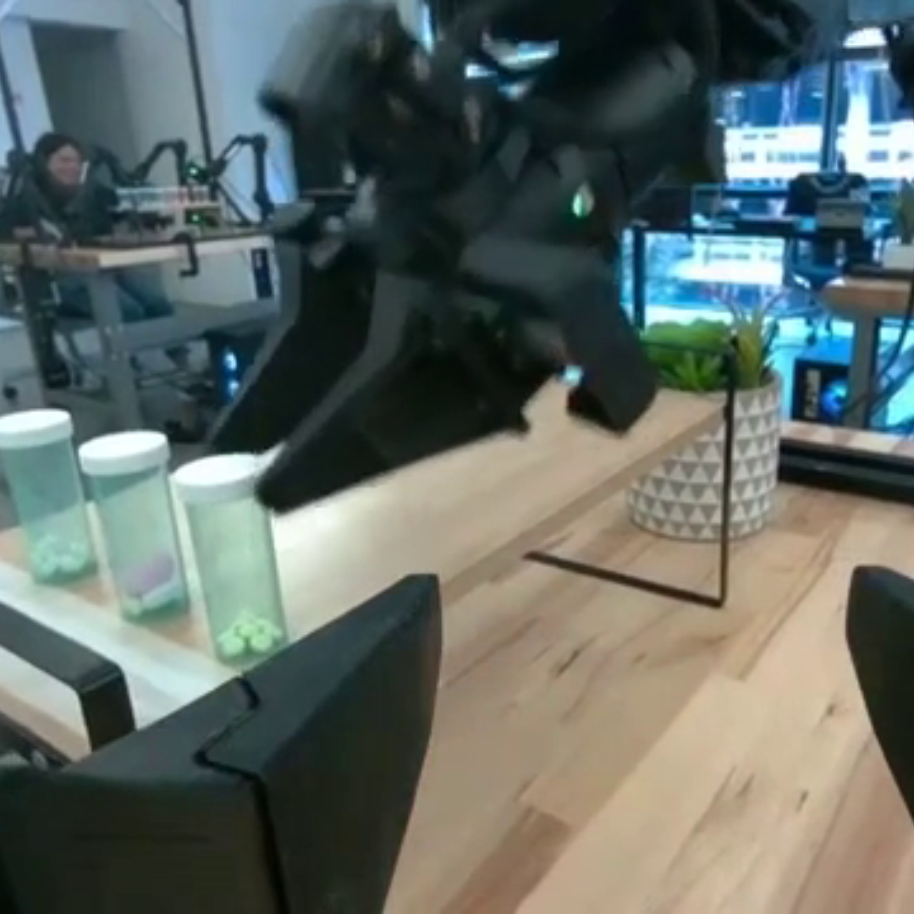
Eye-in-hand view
**Question:** tcp to the white cap at (41, 427) along the approach axis, how far
Options: 0.186 meters | 0.121 meters
**Answer:** 0.186 meters

**Question:** Left or right: which way must the jaws travel to line up with the white cap at (41, 427)?
Options: right | left
**Answer:** left

**Question:** depth from camera for the small bottle at (120, 458)
Options: 0.477 meters | 0.267 meters
**Answer:** 0.267 meters

**Question:** Would you say the pale green medicine bottle at (229, 521) is less than 0.4 meters from the gripper's fingertips?
Options: No | Yes
**Answer:** Yes

**Question:** Relative to my gripper, is the small bottle at (120, 458) on the left or the right?
Options: right | left
**Answer:** left

